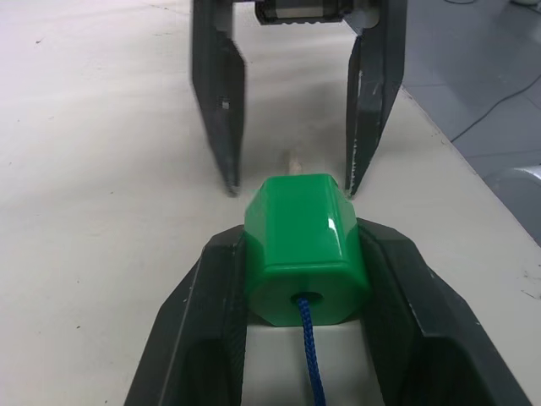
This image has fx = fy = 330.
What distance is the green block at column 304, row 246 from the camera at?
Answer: About 7.5 cm from the camera.
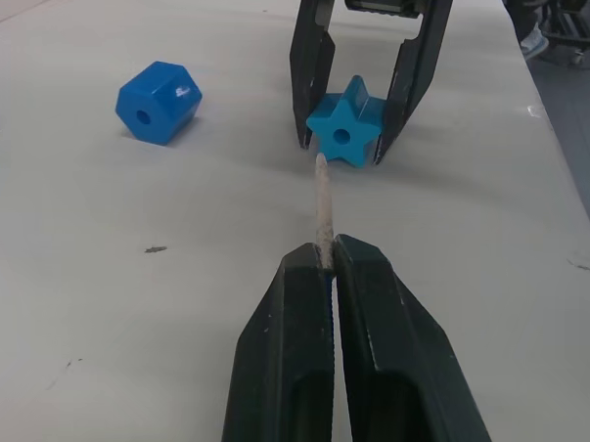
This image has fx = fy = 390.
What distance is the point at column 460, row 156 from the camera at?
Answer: About 18.2 cm from the camera.
